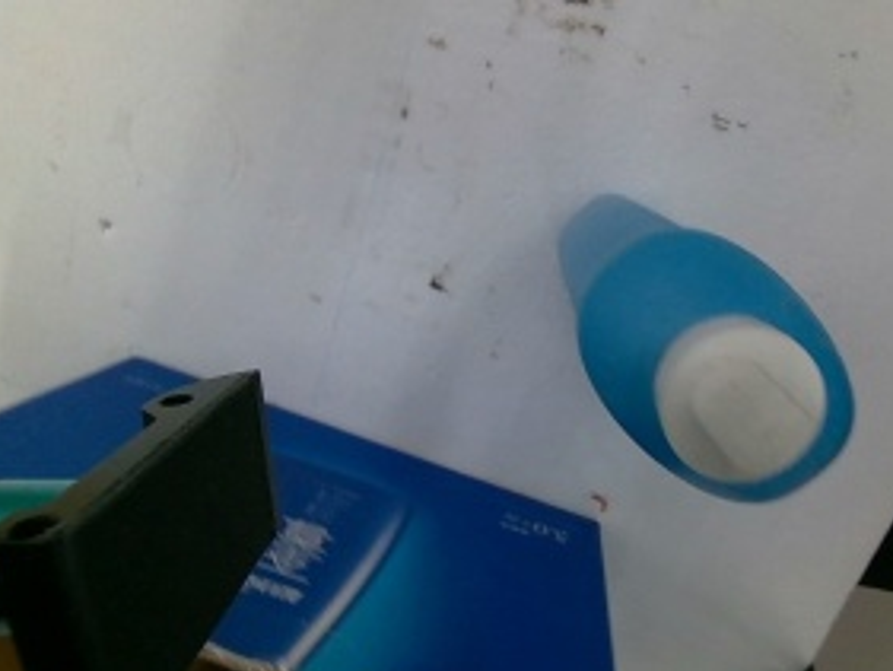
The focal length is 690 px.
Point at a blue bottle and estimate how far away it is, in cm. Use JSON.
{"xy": [713, 360], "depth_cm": 13.0}
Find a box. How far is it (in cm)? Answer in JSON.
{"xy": [417, 615], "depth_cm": 23.7}
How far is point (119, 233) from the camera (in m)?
0.320
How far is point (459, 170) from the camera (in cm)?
30.8
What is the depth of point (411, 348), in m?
0.333
